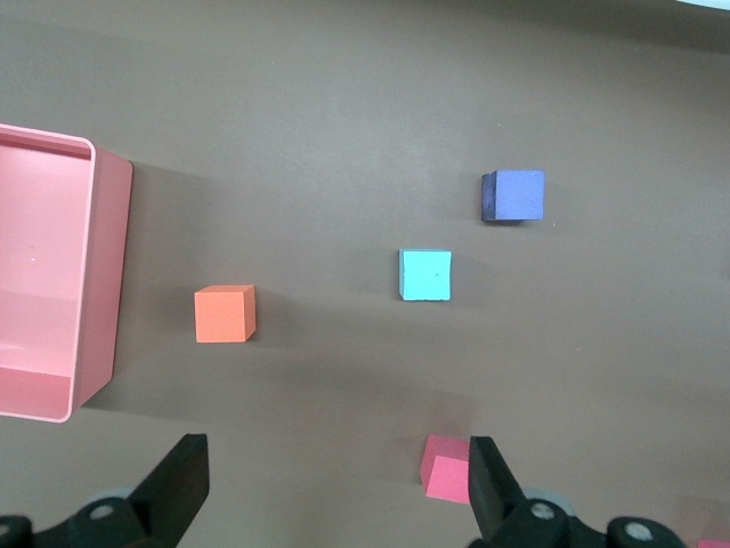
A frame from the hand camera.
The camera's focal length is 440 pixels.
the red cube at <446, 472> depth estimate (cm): 56.8
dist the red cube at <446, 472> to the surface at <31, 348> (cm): 57.7
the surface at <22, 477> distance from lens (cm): 61.8
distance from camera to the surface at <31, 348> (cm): 59.0
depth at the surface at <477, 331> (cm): 61.0
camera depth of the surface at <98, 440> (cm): 61.4
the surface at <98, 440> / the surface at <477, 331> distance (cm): 55.1
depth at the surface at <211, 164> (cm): 57.3
